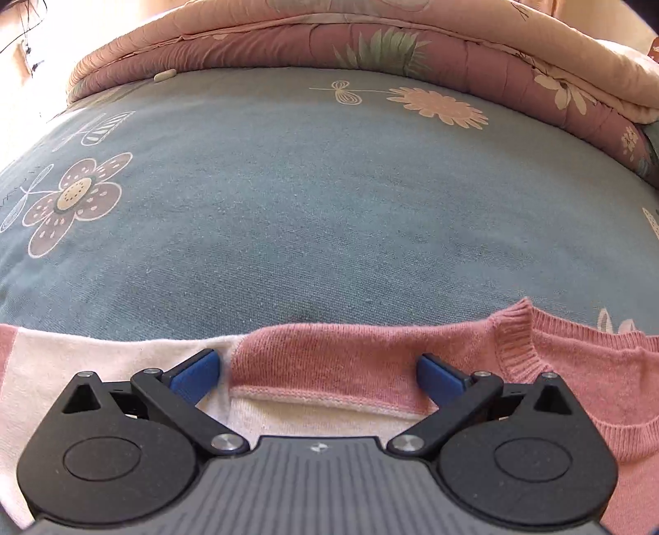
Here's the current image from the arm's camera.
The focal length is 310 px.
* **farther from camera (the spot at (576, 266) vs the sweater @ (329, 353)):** The spot at (576, 266)
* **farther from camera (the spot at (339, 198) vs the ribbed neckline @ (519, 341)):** The spot at (339, 198)
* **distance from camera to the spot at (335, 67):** 47.1 centimeters
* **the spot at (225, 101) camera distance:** 36.5 centimeters
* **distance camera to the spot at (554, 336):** 14.3 centimeters
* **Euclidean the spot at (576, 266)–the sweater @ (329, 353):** 21.1 centimeters
